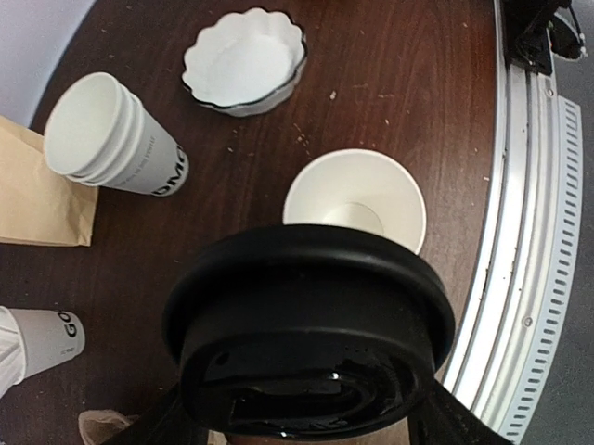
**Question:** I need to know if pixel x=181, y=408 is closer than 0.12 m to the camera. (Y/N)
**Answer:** Y.

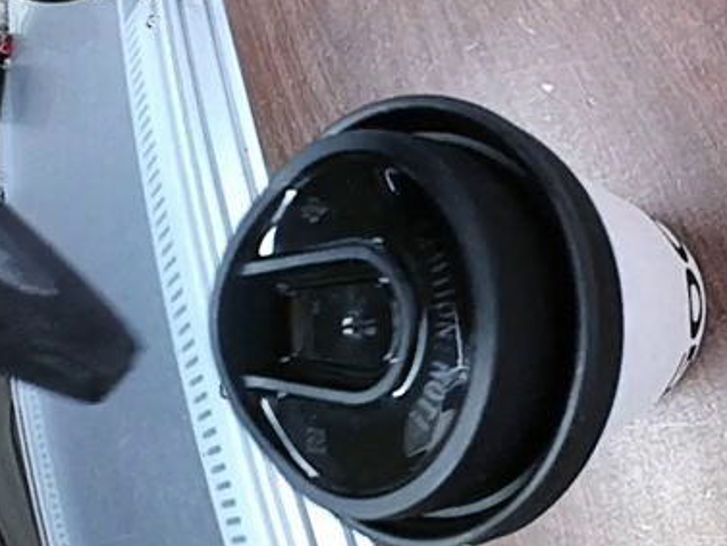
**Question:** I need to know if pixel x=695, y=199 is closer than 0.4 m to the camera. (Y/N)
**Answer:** Y.

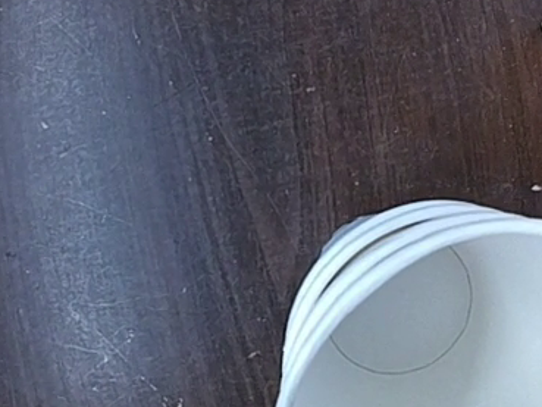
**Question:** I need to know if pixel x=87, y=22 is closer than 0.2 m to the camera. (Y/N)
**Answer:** N.

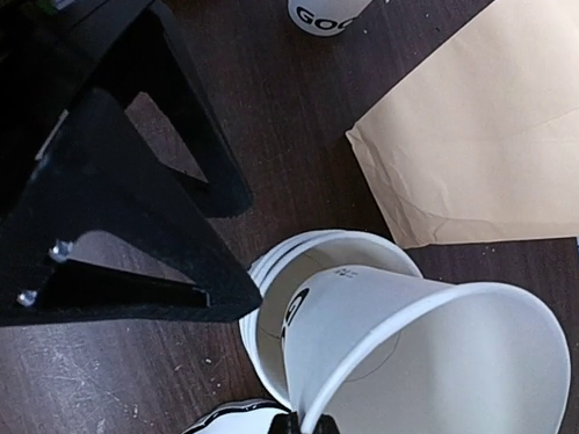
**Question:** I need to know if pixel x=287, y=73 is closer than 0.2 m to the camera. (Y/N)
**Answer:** N.

